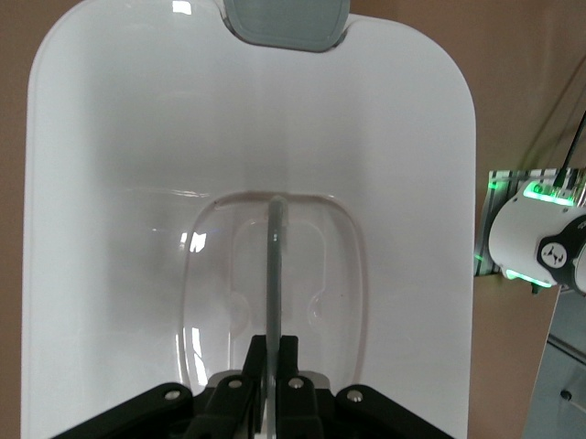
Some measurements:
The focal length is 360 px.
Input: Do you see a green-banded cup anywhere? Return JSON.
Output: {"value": false}
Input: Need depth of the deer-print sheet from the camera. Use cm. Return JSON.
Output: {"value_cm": null}
